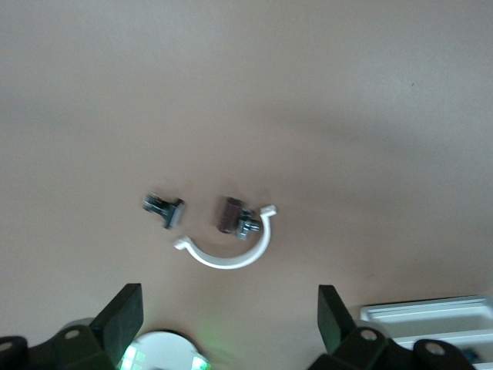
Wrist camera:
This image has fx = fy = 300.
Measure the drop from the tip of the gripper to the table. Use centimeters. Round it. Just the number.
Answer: 37
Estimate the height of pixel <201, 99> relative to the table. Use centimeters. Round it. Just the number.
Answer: 0
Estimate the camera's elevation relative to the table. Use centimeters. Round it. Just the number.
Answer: 50
